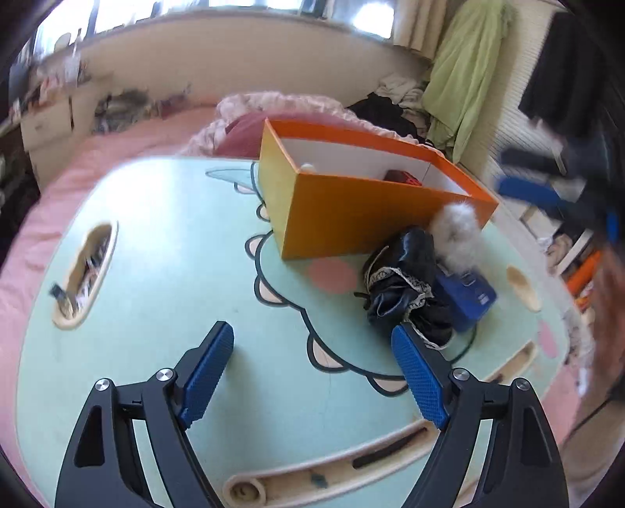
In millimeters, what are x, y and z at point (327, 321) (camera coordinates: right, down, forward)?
(10, 35, 144)

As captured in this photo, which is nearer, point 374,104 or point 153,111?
point 153,111

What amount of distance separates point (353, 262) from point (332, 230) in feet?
0.11

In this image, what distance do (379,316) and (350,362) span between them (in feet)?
0.10

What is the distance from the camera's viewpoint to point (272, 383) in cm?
11.1

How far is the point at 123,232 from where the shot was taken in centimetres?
15.4

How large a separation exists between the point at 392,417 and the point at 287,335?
0.08m

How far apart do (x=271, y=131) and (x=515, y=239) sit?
107.1cm

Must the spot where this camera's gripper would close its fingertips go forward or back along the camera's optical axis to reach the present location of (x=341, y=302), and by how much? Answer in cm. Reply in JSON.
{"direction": "forward", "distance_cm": 2.6}

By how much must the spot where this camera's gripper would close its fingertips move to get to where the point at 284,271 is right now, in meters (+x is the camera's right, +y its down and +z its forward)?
(-0.018, -0.029, 0.034)

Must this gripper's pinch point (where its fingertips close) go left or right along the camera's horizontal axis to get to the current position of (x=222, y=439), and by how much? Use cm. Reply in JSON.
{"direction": "left", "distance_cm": 4.1}

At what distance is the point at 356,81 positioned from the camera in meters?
1.02

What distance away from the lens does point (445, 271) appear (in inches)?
6.54

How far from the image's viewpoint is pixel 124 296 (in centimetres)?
12.1

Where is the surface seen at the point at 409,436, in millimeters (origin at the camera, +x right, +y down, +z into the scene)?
(56, 98, 102)

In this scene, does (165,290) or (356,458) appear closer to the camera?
(356,458)

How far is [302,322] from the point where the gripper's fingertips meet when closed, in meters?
0.01

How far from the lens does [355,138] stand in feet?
0.81

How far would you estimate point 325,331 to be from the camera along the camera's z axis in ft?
0.46

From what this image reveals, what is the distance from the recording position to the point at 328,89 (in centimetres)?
103.9

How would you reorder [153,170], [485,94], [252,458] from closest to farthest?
[252,458] < [153,170] < [485,94]

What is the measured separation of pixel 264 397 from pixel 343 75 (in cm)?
139.7

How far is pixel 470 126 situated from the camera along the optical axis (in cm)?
78.6

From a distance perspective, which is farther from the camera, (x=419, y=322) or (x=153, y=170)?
(x=153, y=170)

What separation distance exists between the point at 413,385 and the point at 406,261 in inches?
2.92

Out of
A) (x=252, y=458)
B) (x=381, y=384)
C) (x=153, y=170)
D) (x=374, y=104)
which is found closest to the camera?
(x=252, y=458)

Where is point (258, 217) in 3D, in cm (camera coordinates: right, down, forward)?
(-4.5, -3.9, 19.9)
